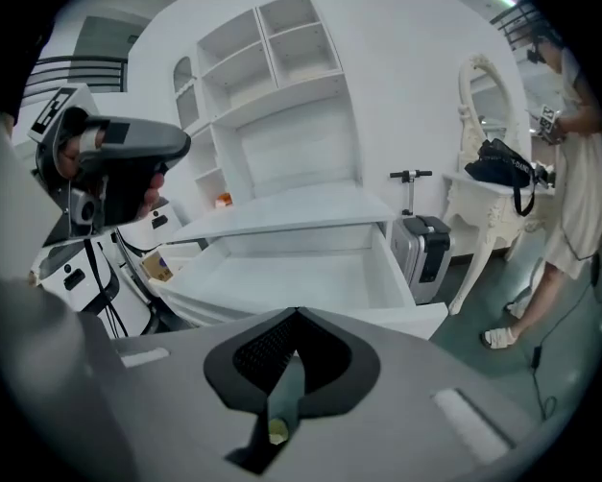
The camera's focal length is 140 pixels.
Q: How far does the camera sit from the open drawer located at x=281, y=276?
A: From the viewpoint of this photo, the open drawer located at x=281, y=276 is 39.1 cm away.
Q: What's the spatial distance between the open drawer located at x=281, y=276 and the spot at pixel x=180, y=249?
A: The distance from the open drawer located at x=281, y=276 to the spot at pixel x=180, y=249 is 44.1 cm.
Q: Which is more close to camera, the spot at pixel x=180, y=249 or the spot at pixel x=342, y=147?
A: Comparing the spot at pixel x=180, y=249 and the spot at pixel x=342, y=147, the smaller distance from the camera belongs to the spot at pixel x=180, y=249.
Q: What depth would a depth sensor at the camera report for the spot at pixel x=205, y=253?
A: In this image, the depth of the spot at pixel x=205, y=253 is roughly 44.8 cm.
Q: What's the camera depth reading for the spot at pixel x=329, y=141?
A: From the lens, the spot at pixel x=329, y=141 is about 71.8 cm away.
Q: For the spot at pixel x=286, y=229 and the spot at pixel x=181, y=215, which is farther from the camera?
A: Seen from the camera, of the spot at pixel x=286, y=229 and the spot at pixel x=181, y=215 the further one is the spot at pixel x=181, y=215.
